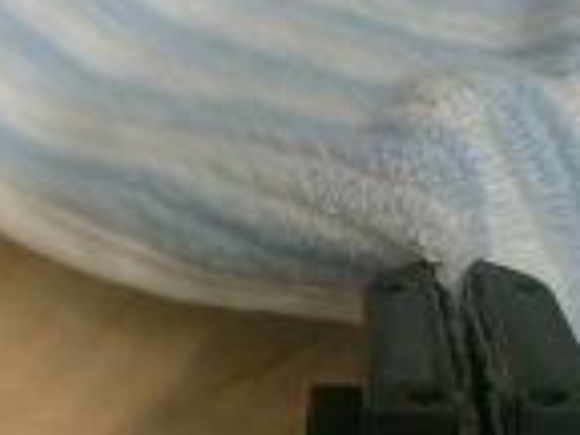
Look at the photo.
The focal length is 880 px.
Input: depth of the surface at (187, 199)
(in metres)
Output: 0.147
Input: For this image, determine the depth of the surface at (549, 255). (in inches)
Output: 5.6
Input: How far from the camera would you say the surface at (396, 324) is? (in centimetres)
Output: 9.6
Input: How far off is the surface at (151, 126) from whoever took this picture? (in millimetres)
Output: 168
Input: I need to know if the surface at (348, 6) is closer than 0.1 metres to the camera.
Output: nope
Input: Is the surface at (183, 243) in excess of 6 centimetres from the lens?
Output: yep
